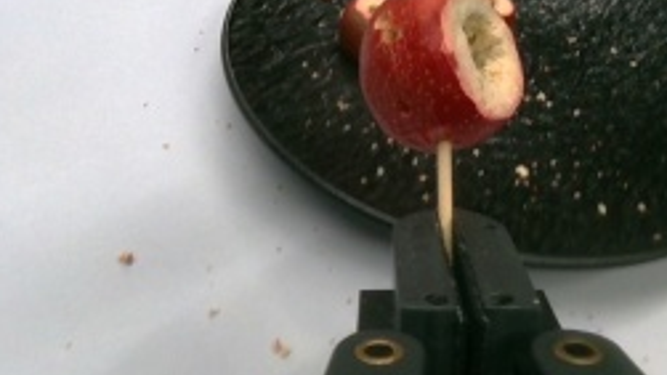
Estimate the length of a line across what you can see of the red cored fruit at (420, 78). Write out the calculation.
Real span ~ 2.4 cm
Edges: (374, 112), (502, 21)
Span in pixels = sqrt((502 - 374)**2 + (112 - 21)**2) = 157 px
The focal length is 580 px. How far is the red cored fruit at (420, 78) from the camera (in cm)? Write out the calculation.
Depth = focal length * real span / span in pixels = 580 * 2.4 / 157 = 8.9 cm
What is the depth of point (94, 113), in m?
0.206
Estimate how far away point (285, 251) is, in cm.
17.8
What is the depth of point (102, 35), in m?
0.233
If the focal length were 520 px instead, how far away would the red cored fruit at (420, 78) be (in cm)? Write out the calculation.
Depth = focal length * real span / span in pixels = 520 * 2.4 / 157 = 7.9 cm
